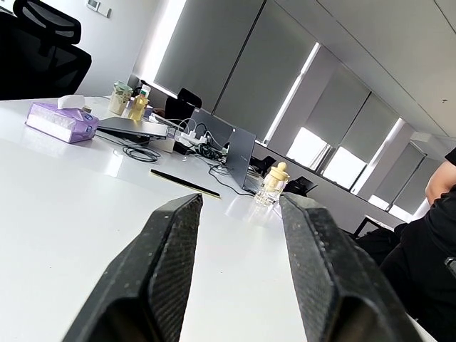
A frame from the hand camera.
Q: I'm about to grab the purple tissue box seen at <68, 125>. How wide is it (inches)? Reply in plain English.
A: Best guess: 2.7 inches.
Q: Which is farther out, the purple tissue box seen at <68, 125> or the laptop seen at <241, 139>? Reply in plain English.
A: Farther: the laptop
